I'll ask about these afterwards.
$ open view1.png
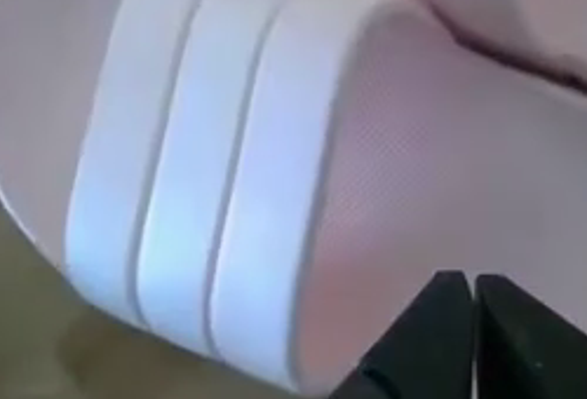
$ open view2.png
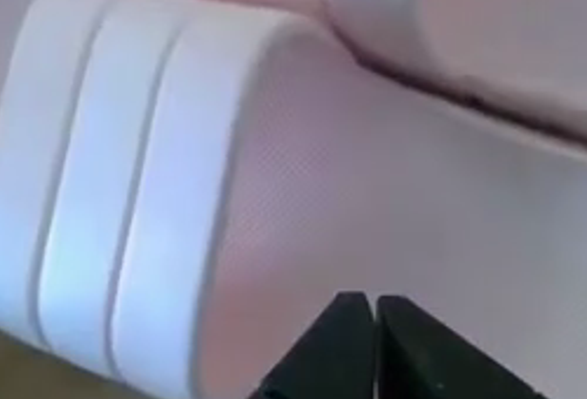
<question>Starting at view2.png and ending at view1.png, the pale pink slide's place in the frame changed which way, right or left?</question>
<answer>Right</answer>
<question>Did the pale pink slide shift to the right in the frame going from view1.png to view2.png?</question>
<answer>No</answer>
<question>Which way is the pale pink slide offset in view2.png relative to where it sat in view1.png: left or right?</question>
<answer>Left</answer>
